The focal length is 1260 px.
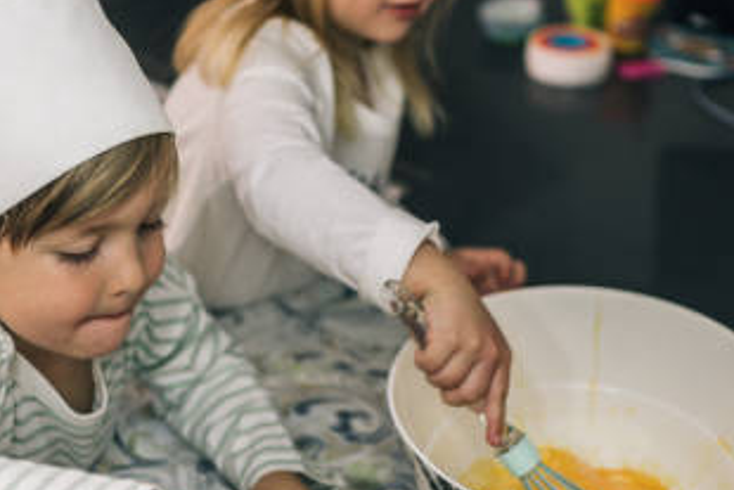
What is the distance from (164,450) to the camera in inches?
35.6

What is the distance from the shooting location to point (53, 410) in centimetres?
84

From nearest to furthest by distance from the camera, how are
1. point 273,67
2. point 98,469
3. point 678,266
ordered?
point 98,469 → point 273,67 → point 678,266

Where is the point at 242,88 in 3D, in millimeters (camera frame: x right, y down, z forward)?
(-104, -131, 1052)

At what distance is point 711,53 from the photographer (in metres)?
1.62

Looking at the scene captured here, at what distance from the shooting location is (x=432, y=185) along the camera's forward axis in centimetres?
138

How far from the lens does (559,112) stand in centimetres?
152

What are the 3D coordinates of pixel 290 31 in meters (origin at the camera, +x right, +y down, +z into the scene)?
(-0.07, -0.19, 1.10)

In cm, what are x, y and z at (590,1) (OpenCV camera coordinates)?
(29, -32, 164)

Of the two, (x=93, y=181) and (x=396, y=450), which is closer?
(x=93, y=181)

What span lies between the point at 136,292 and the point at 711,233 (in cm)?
71

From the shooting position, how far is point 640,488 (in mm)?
912

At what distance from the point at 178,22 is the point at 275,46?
0.63m

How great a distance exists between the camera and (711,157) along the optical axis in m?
1.43

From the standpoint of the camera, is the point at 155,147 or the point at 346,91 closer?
the point at 155,147

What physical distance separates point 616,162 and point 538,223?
0.17m

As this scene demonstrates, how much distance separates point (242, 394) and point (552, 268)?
44 cm

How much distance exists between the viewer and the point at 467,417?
92cm

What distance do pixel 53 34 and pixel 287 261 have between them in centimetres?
42

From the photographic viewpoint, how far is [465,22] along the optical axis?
1.72m

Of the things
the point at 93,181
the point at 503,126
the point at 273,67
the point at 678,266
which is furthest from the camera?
the point at 503,126

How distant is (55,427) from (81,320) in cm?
10

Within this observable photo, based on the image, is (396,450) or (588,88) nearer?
(396,450)
